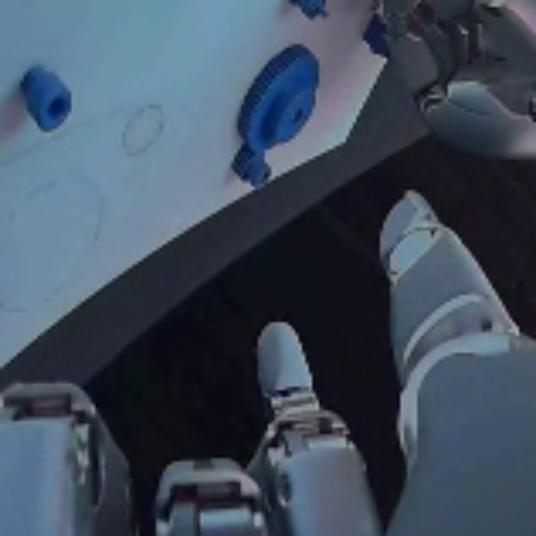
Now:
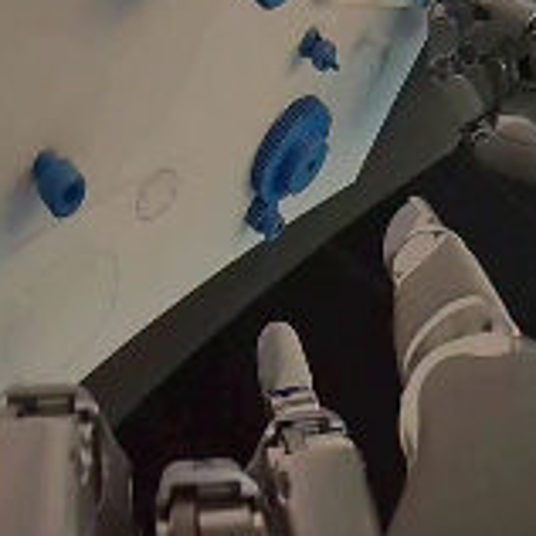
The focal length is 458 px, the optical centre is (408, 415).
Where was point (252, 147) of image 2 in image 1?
[240, 92]
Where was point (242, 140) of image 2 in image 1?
[230, 85]
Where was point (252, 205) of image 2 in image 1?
[239, 152]
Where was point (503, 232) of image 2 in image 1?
[497, 212]
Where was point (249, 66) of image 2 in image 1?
[238, 7]
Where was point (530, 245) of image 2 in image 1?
[523, 227]
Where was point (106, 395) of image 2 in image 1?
[89, 337]
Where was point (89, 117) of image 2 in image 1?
[78, 37]
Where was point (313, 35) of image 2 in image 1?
out of view
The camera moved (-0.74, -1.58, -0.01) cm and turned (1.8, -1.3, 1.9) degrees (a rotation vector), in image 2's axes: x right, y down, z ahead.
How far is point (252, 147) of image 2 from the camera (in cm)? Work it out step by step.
Match in image 1: (240, 92)
Lens distortion: too large to triangulate
Depth by eye ≈ 23.1 cm
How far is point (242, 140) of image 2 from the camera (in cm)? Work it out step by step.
Match in image 1: (230, 85)
Lens distortion: too large to triangulate
Depth by eye ≈ 21.8 cm
